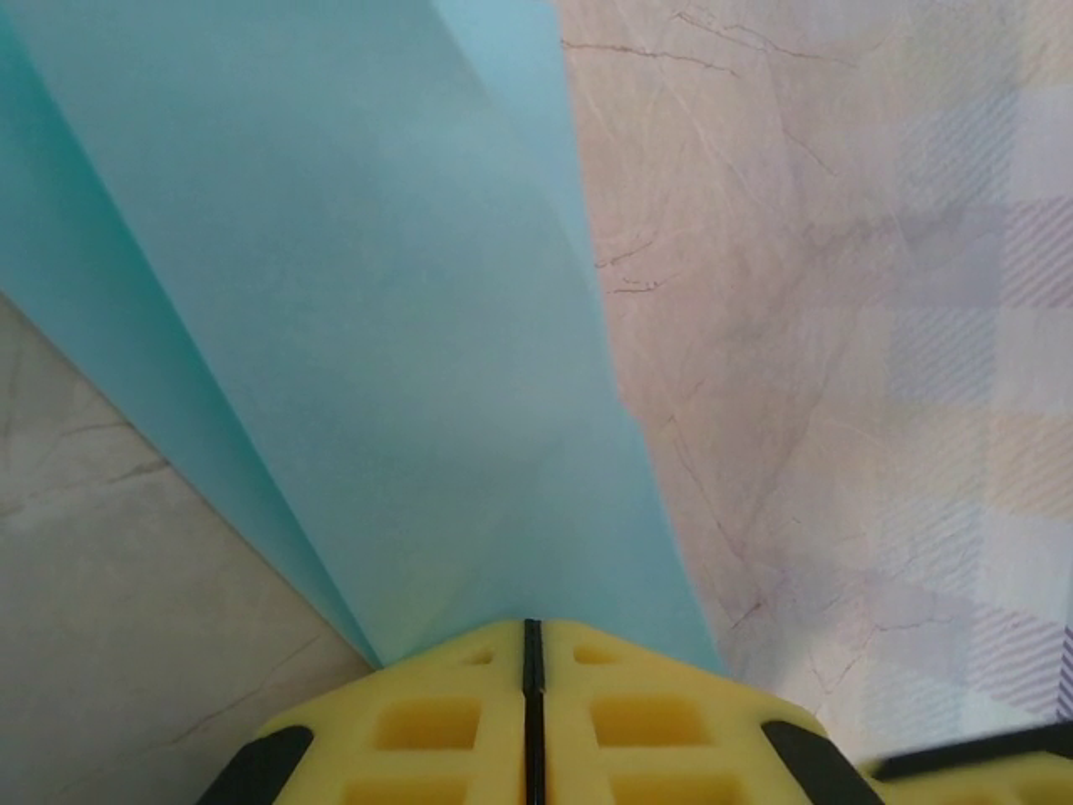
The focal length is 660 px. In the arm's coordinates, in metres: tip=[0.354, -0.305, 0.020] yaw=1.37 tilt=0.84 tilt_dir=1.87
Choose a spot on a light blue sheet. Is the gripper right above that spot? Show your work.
Light blue sheet: at (359, 247)
Going straight down, the gripper lands at: (515, 645)
Error right in the image ~ -0.024 m
Error up in the image ~ 0.054 m
Image right, in the arm's axes = (cos(yaw), sin(yaw)) = (cos(1.37), sin(1.37)) = (0.199, 0.980)
Image up, in the arm's axes = (-sin(yaw), cos(yaw)) = (-0.980, 0.199)
Move = error right * image right + error up * image up = -0.024 * (0.199, 0.980) + 0.054 * (-0.980, 0.199) = (-0.058, -0.013) m
Target = tip + move = (0.354, -0.305) + (-0.058, -0.013) = (0.296, -0.318) m
Length of the move = sqrt((-0.058)**2 + (-0.013)**2) = 0.059 m
Lined up (within 0.02 m)? 0.059 >= 0.02, so no
